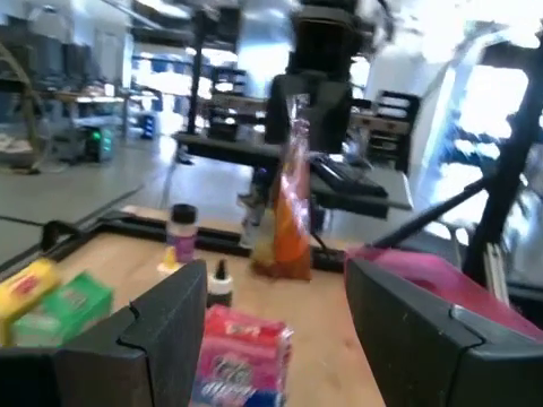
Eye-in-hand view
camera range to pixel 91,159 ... 483.6 centimetres.
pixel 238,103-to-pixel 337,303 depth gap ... 27.2 centimetres.
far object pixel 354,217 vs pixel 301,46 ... Pixel 354,217.
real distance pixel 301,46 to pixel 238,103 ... 7.1 centimetres.
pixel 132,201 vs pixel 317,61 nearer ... Pixel 317,61.
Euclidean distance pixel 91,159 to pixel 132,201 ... 185.1 centimetres.
